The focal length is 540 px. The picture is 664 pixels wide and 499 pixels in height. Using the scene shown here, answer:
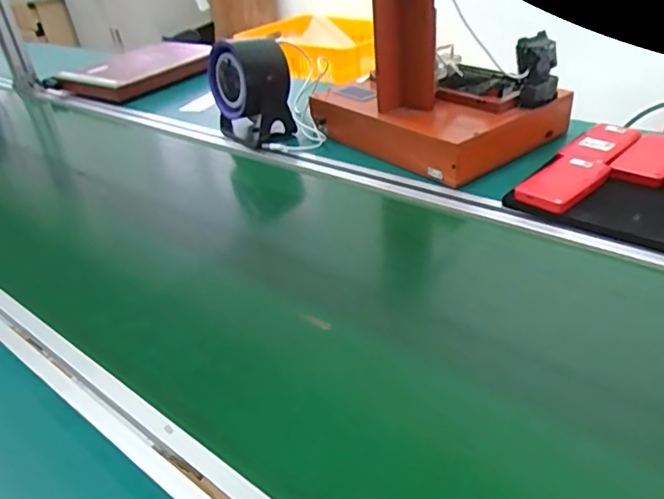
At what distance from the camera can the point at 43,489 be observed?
15.76 inches

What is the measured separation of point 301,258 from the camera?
99.8 centimetres

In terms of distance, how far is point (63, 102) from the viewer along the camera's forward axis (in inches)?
53.08

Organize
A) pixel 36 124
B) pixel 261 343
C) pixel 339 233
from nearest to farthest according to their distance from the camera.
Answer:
pixel 261 343 → pixel 339 233 → pixel 36 124

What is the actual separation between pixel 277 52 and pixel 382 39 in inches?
7.77

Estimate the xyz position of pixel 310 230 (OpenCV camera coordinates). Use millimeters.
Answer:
(-38, -35, 993)

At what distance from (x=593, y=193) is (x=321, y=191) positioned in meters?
0.48

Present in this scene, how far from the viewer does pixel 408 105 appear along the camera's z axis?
81.5 centimetres

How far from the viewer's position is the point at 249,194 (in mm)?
1002

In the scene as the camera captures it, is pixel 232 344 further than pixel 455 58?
No

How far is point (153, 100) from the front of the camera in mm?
1328

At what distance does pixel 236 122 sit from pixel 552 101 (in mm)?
533

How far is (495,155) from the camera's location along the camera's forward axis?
751mm

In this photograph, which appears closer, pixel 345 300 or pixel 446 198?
pixel 446 198

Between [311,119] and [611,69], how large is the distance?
138.8 cm

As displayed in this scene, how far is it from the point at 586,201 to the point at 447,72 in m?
0.30

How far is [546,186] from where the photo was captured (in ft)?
2.14

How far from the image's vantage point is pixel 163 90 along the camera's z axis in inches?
52.58

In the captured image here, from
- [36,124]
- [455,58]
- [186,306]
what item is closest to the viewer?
[186,306]

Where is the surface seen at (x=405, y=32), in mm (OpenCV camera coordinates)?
(102, -301, 753)

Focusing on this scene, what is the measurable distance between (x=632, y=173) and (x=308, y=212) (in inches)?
20.75

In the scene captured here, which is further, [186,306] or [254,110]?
[254,110]

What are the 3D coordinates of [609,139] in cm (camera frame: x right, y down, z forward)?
(38.7, -15.3, 75.7)
